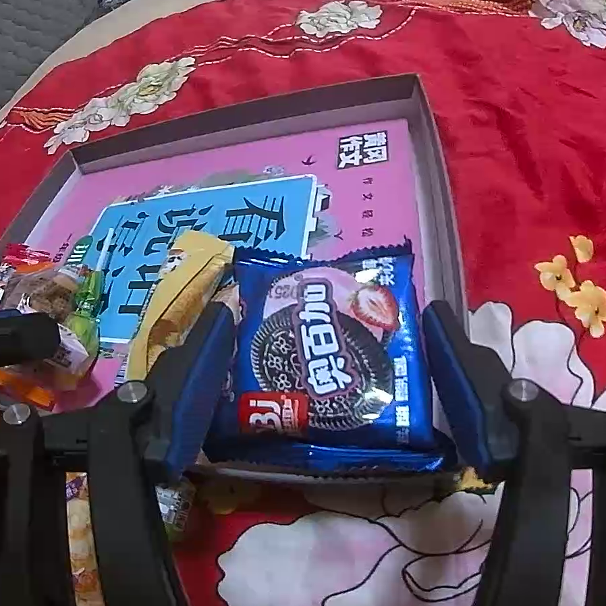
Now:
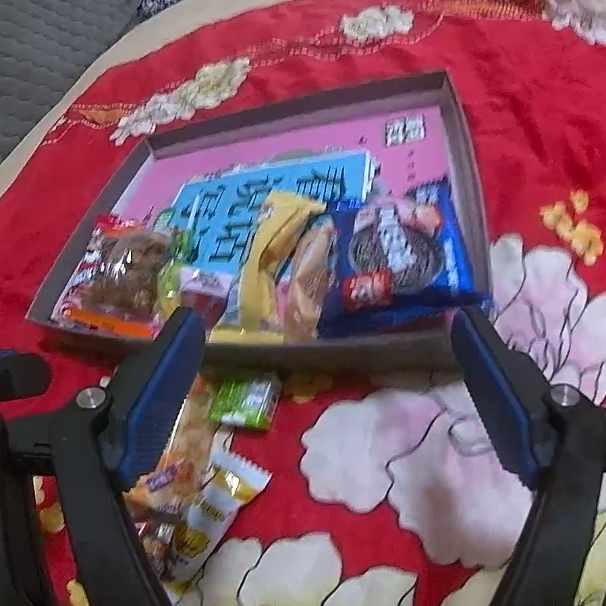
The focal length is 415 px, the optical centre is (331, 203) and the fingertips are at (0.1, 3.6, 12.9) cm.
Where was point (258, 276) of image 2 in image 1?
[148, 354]
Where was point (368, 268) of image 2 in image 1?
[278, 384]
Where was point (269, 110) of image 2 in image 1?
[207, 119]
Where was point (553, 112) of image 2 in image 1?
[548, 129]
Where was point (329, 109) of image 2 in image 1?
[275, 120]
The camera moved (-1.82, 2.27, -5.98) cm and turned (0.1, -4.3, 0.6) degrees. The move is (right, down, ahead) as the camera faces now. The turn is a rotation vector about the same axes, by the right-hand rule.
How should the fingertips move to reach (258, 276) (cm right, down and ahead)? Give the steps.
In image 1: (148, 354)
Lens distortion: too large to triangulate
Depth by eye: about 21.2 cm
Right of the camera = (x - centre x) * depth / focal length = (258 - 331) * 21.2 / 415 = -3.7 cm
Down from the camera = (y - centre y) * depth / focal length = (276 - 203) * 21.2 / 415 = 3.7 cm
Offset = (right, down, depth) - fingertips = (-3.7, 3.7, 21.2) - (0.1, 3.6, 12.9) = (-3.8, 0.1, 8.3) cm
Is that point where the fingertips would close? no
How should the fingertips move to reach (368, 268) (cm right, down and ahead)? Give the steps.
In image 1: (278, 384)
Lens distortion: significant, but it mostly cancels in the depth
With the camera's turn undone = (278, 384) rotated by (-0.1, 4.3, -0.6) degrees = (311, 384)
Disparity in y = 384 - 268 = 116 px
Pixels from centre = 384 - 203 = 181 px
Depth = (focal length * move down - pixels from centre * move ahead) / disparity = (415 * 2.27 - 181 * (-5.98)) / 116 = (942.05 - (-1082.38)) / 116 = 2024.43 / 116 = 17.5 cm
Right of the camera = (x - centre x) * depth / focal length = (368 - 331) * 17.5 / 415 = 1.6 cm
Down from the camera = (y - centre y) * depth / focal length = (268 - 203) * 17.5 / 415 = 2.7 cm
Offset = (right, down, depth) - fingertips = (1.6, 2.7, 17.5) - (0.1, 3.6, 12.9) = (1.5, -0.9, 4.6) cm
Is that point where the fingertips would close? no
